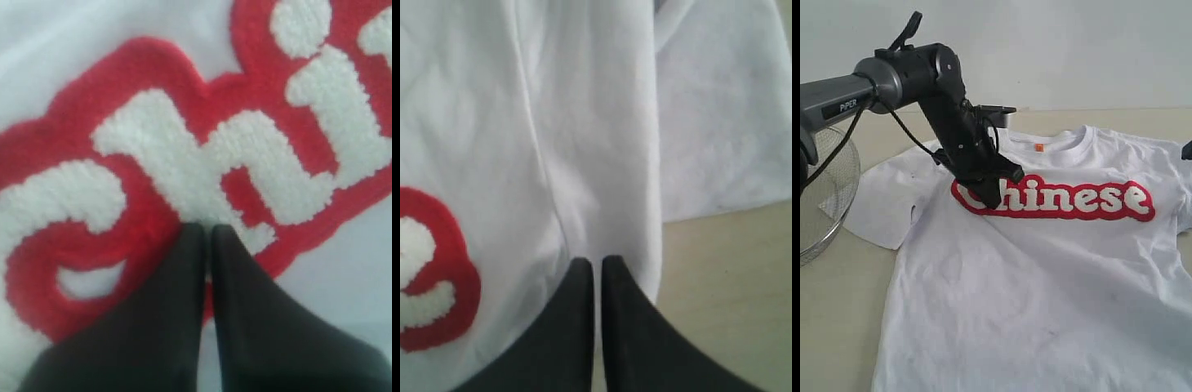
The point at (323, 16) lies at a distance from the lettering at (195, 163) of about 0.06 meters.
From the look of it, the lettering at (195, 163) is 0.11 meters from the camera.
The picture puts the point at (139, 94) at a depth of 0.11 meters.
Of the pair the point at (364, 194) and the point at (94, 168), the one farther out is the point at (364, 194).
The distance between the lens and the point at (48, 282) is 0.11 meters.
